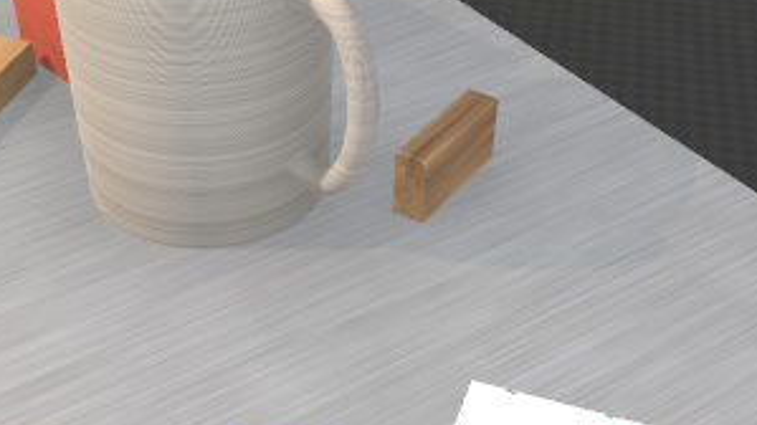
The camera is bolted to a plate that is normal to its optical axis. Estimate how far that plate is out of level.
52°.
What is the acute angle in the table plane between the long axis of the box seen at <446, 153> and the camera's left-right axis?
57°.
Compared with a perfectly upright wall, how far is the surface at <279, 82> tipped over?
1°.
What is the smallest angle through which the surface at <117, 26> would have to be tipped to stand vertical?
0°.
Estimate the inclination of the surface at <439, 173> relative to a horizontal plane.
89°.
